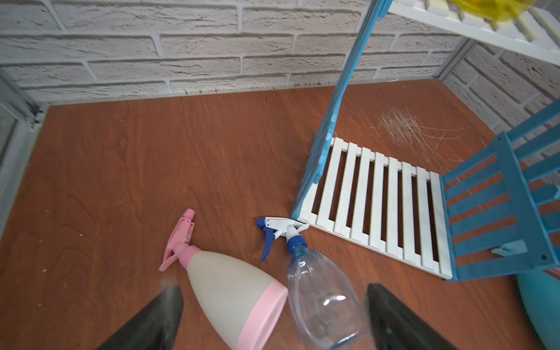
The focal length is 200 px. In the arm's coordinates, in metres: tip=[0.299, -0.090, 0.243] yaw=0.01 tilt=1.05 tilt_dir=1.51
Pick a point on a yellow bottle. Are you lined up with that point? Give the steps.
Yellow bottle: at (496, 10)
Where the gripper would land if lowered straight down: (260, 306)
Gap right in the image ≈ 0.192 m
Gap up in the image ≈ 0.205 m
Image right, in the arm's axes = (cos(yaw), sin(yaw)) = (cos(0.01), sin(0.01)) = (1.000, 0.010)
Image up, in the arm's axes = (-sin(yaw), cos(yaw)) = (-0.010, 1.000)
Move = gap right × image right + gap up × image up = 0.192 × (1.000, 0.010) + 0.205 × (-0.010, 1.000) = (0.190, 0.207) m
New position = tip + move = (0.299, -0.090) + (0.190, 0.207) = (0.489, 0.117) m
Length of the move = √(0.190² + 0.207²) = 0.281 m
Lined up (within 0.02 m)? 0.281 ≥ 0.02, so no
